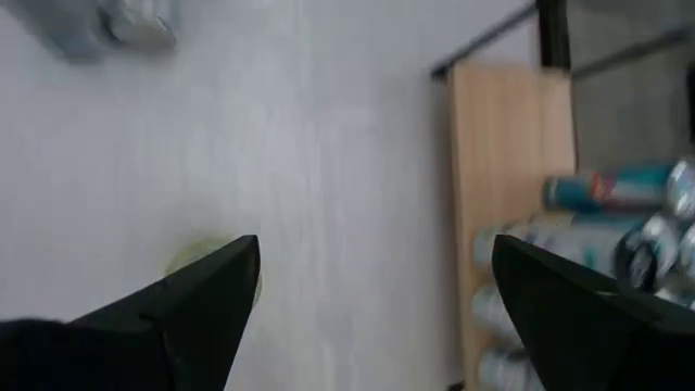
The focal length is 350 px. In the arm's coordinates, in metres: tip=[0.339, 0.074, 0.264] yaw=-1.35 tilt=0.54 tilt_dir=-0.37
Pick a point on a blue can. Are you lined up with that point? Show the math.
Blue can: at (628, 189)
Going straight down, the gripper lands at: (273, 233)
Offset right in the picture ~ 0.352 m
Offset up in the picture ~ 0.046 m
Picture right, in the arm's axes = (cos(yaw), sin(yaw)) = (cos(-1.35), sin(-1.35)) = (0.219, -0.976)
Picture up, in the arm's axes = (-sin(yaw), cos(yaw)) = (0.976, 0.219)
Move = offset right * picture right + offset up * picture up = 0.352 * (0.219, -0.976) + 0.046 * (0.976, 0.219) = (0.122, -0.333) m
New position = tip + move = (0.339, 0.074) + (0.122, -0.333) = (0.461, -0.259) m
Length of the move = sqrt(0.122**2 + (-0.333)**2) = 0.355 m
Lined up (within 0.02 m)? 0.355 >= 0.02, so no
